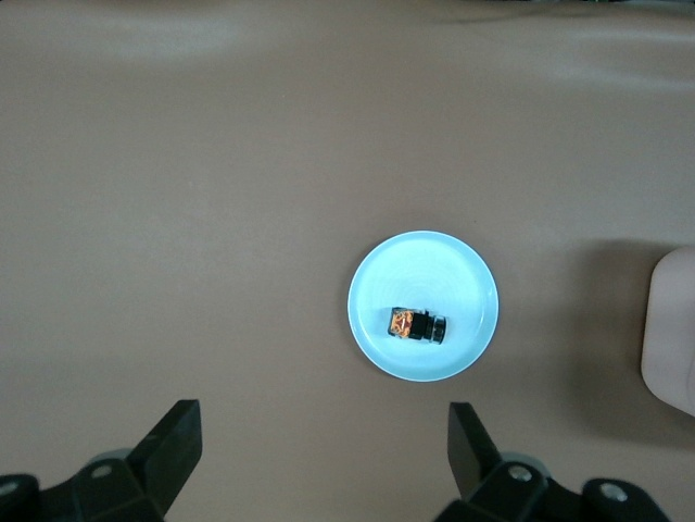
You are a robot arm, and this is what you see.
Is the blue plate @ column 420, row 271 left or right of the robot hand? My answer: right.
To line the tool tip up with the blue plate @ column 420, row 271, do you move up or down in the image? Nudge it up.
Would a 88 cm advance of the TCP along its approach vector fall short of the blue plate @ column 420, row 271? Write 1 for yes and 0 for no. 0
